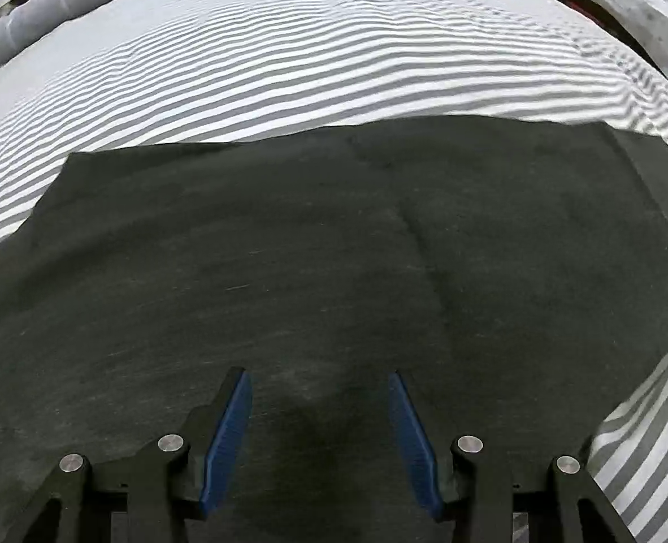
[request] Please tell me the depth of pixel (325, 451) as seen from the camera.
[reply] approximately 12.3 centimetres
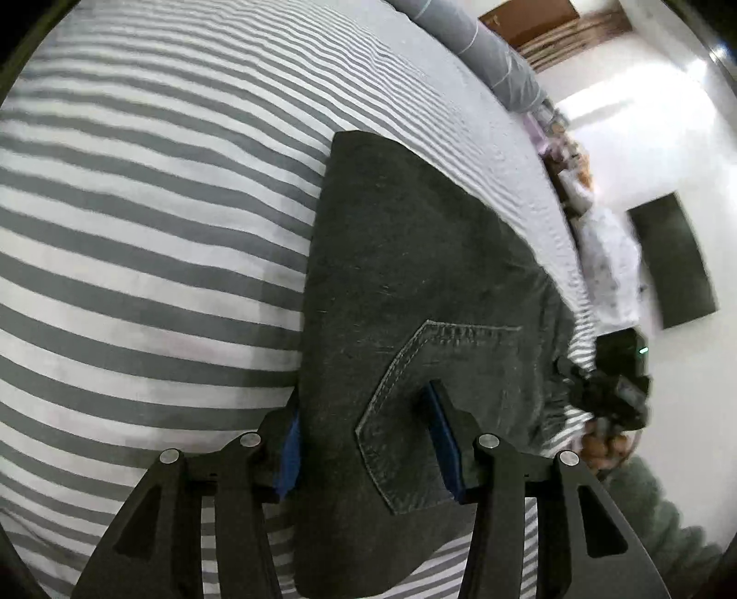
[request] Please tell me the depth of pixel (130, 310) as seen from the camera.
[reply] approximately 7.5 centimetres
